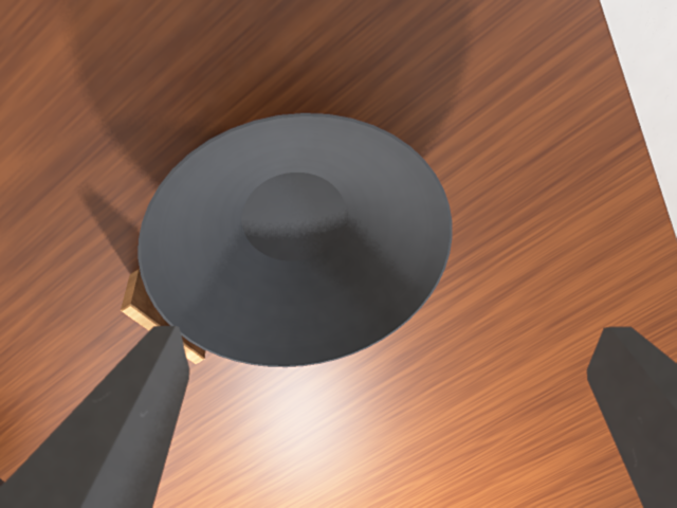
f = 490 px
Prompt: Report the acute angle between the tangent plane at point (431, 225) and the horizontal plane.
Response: 47 deg

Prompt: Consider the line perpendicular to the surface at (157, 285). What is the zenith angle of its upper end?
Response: 55 deg

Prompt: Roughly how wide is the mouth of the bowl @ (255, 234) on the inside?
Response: 157 mm

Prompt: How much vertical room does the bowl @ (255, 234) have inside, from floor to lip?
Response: 43 mm

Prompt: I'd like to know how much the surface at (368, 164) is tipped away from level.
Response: 40 deg

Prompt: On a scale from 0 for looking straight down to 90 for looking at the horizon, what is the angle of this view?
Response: 38 deg

